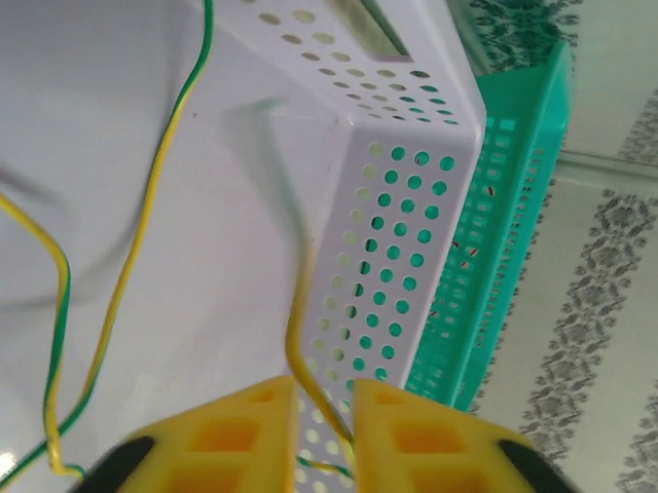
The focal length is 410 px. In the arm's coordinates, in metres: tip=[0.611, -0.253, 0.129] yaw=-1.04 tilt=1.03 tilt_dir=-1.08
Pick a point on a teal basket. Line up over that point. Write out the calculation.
Teal basket: at (526, 100)
Where the gripper would land: (82, 277)
Error right in the picture ≈ 0.225 m
Error up in the picture ≈ 0.042 m
Picture right, in the arm's axes = (cos(yaw), sin(yaw)) = (cos(-1.04), sin(-1.04)) = (0.506, -0.862)
Picture up, in the arm's axes = (-sin(yaw), cos(yaw)) = (0.862, 0.506)
Move = error right × picture right + error up × picture up = 0.225 × (0.506, -0.862) + 0.042 × (0.862, 0.506) = (0.150, -0.173) m
New position = tip + move = (0.611, -0.253) + (0.150, -0.173) = (0.761, -0.426) m
Distance to move = √(0.150² + (-0.173)²) = 0.229 m
Already lined up (within 0.02 m)? 0.229 ≥ 0.02, so no
